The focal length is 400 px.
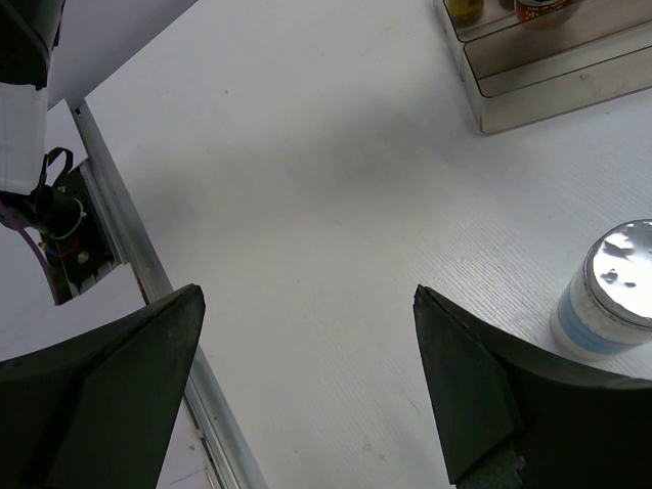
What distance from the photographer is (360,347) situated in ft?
1.281

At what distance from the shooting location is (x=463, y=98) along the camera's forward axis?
459 mm

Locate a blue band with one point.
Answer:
(590, 335)

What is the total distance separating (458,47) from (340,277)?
0.953 ft

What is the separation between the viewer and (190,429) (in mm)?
411

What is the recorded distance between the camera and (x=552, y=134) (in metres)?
0.406

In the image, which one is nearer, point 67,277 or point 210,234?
point 210,234

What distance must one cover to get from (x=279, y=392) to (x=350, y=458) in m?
0.093

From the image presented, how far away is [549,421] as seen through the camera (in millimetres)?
61

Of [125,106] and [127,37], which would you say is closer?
[125,106]

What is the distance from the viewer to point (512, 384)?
73 mm

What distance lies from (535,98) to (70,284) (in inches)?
24.91

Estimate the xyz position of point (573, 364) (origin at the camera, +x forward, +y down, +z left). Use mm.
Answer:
(79, 24, -49)

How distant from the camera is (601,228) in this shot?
14.08 inches

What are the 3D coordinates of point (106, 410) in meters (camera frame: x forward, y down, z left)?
(0.084, 0.036, 0.047)

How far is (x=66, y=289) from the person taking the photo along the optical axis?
1.822 feet

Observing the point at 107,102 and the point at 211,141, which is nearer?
the point at 211,141

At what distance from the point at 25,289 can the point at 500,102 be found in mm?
688
